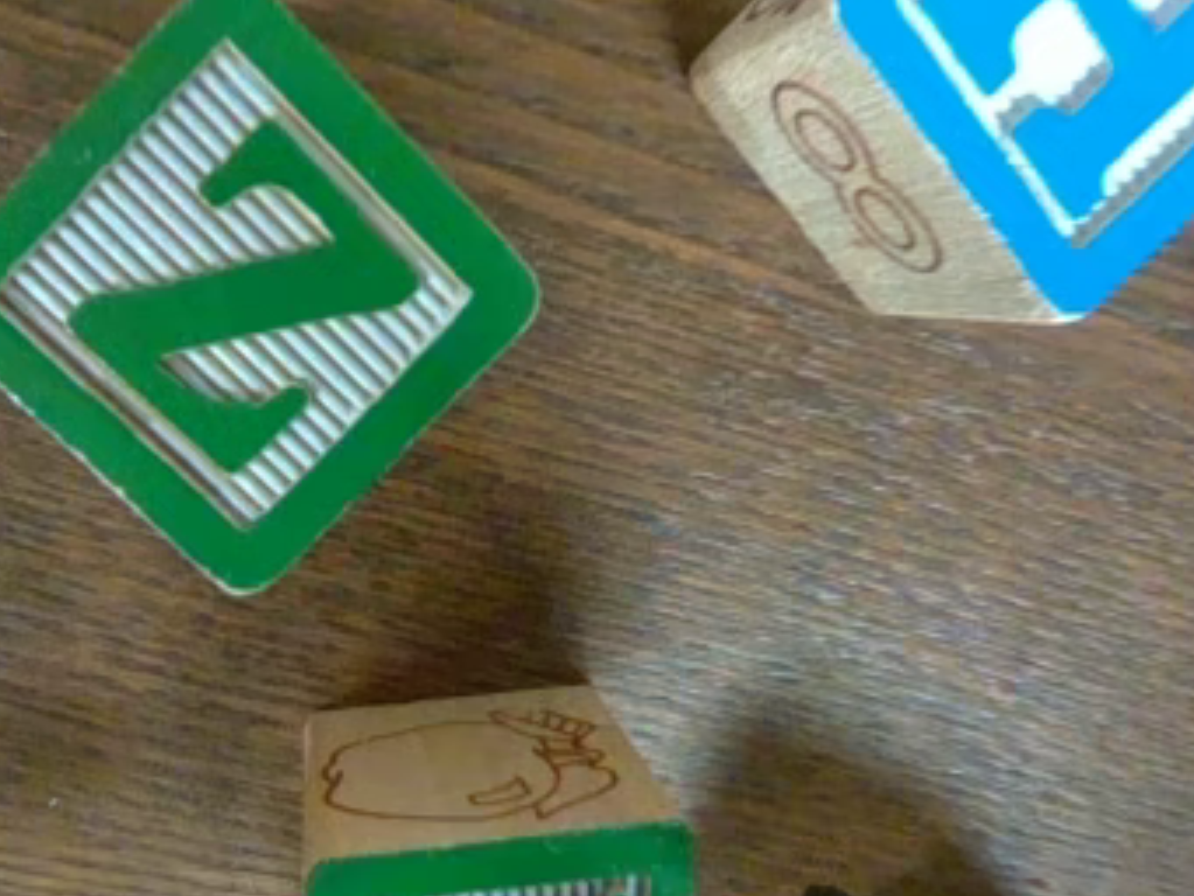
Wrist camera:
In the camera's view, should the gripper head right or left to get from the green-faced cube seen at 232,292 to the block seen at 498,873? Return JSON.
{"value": "right"}
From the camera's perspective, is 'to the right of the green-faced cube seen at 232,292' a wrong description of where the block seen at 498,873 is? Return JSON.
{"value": "no"}
